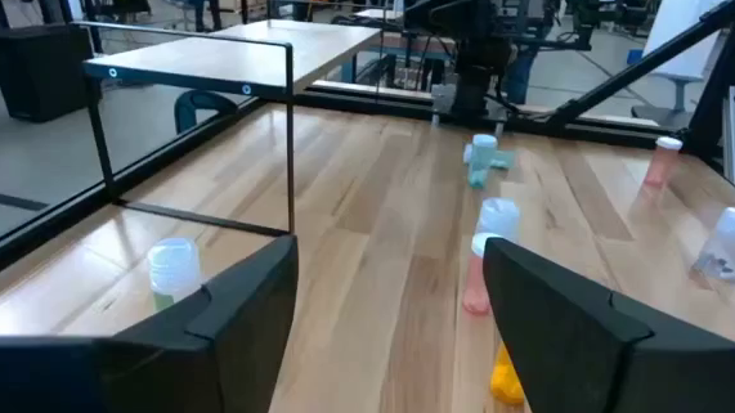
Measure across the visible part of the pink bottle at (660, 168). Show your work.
Real span: about 6.5 cm
Opposite edges: (655, 185), (671, 138)
Span in the image = sqrt((671 - 655)^2 + (185 - 138)^2) = 50 px
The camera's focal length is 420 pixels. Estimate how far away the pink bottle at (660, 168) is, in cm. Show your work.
Distance = focal length * real span / span in the image = 420 * 6.5 / 50 = 54.6 cm
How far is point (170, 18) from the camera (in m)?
3.763
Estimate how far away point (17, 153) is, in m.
2.368
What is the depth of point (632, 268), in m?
0.390
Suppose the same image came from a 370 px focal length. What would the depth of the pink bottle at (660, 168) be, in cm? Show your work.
Distance = focal length * real span / span in the image = 370 * 6.5 / 50 = 48.1 cm
